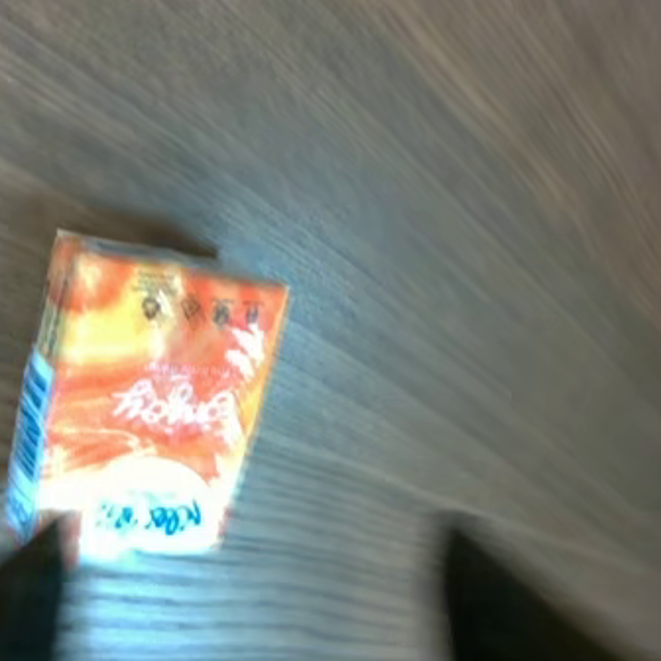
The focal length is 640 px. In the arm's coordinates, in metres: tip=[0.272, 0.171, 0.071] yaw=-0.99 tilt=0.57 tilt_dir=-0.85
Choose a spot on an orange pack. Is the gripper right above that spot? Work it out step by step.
Orange pack: at (152, 357)
Spot straight below the gripper: (120, 393)
Error right in the image ~ 0.007 m
Error up in the image ~ 0.007 m
Image right, in the arm's axes = (cos(yaw), sin(yaw)) = (cos(-0.99), sin(-0.99)) = (0.549, -0.836)
Image up, in the arm's axes = (-sin(yaw), cos(yaw)) = (0.836, 0.549)
Move = error right * image right + error up * image up = 0.007 * (0.549, -0.836) + 0.007 * (0.836, 0.549) = (0.010, -0.002) m
New position = tip + move = (0.272, 0.171) + (0.010, -0.002) = (0.282, 0.169) m
Distance to move = sqrt(0.010**2 + (-0.002)**2) = 0.010 m
Lined up (within 0.02 m)? 0.010 < 0.02, so yes
